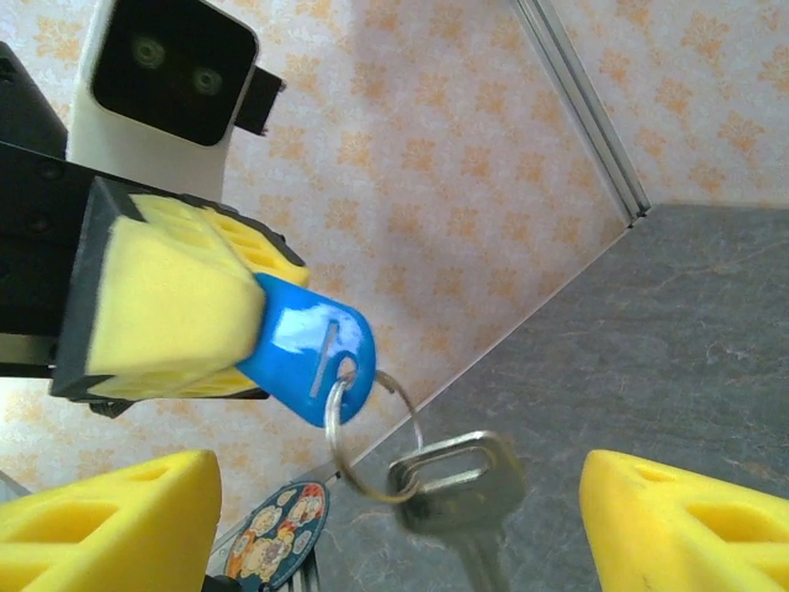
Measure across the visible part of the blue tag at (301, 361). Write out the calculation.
Actual size ≈ 2.2 cm
Endpoints: (285, 405), (327, 297)
Size in the image = √((327 − 285)² + (405 − 297)²) = 116 px
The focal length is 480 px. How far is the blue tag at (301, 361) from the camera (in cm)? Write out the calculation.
Distance = focal length × actual size ÷ size in the image = 480 × 2.2 ÷ 116 = 9.1 cm
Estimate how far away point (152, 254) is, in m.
0.102
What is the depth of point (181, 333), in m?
0.100
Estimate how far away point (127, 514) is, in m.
0.067
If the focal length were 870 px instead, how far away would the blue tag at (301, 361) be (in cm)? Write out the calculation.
Distance = focal length × actual size ÷ size in the image = 870 × 2.2 ÷ 116 = 16.5 cm
